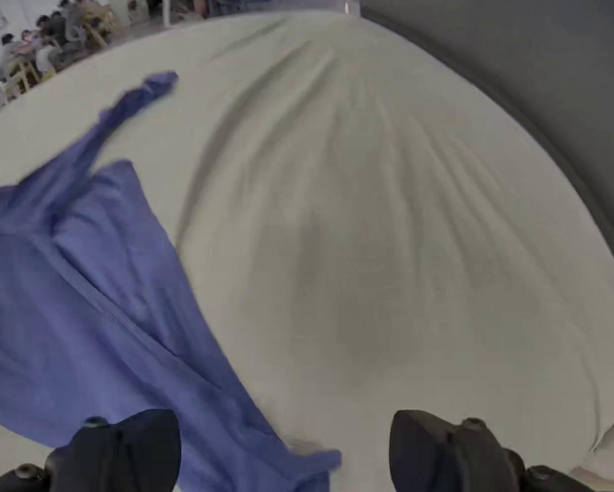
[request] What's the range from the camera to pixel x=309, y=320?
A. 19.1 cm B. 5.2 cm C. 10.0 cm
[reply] A. 19.1 cm
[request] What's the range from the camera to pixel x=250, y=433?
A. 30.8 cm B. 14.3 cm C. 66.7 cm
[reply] B. 14.3 cm
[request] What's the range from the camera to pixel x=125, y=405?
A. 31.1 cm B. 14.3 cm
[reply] B. 14.3 cm
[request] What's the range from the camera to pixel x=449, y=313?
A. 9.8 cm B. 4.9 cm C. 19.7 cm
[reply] C. 19.7 cm
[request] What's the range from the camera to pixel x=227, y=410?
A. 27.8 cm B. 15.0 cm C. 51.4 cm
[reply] B. 15.0 cm
